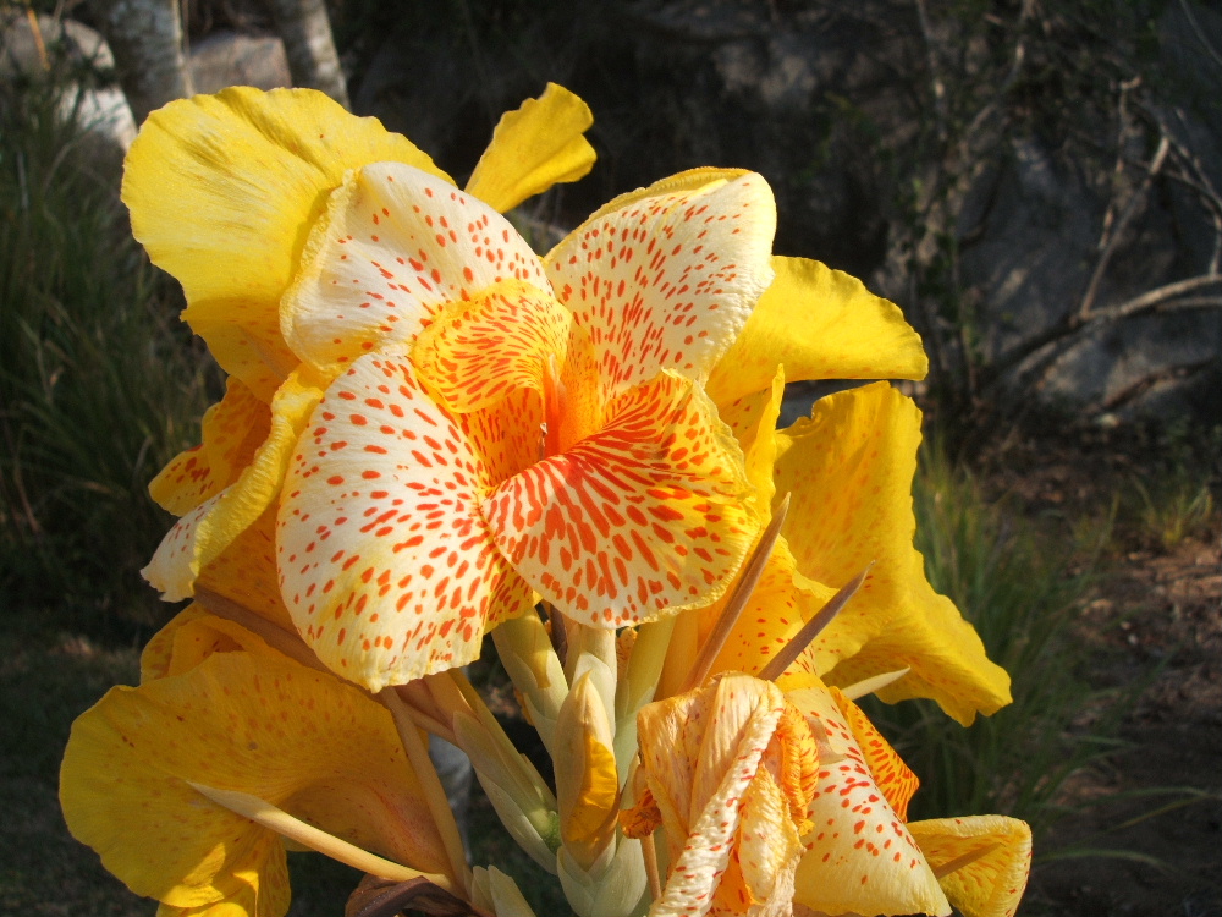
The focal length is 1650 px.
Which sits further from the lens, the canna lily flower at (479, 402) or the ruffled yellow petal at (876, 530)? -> ruffled yellow petal
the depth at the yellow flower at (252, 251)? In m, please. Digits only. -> 0.300
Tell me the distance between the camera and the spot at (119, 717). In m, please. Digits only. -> 0.305
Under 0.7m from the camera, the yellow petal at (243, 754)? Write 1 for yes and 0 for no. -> 1
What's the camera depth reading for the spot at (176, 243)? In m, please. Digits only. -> 0.298
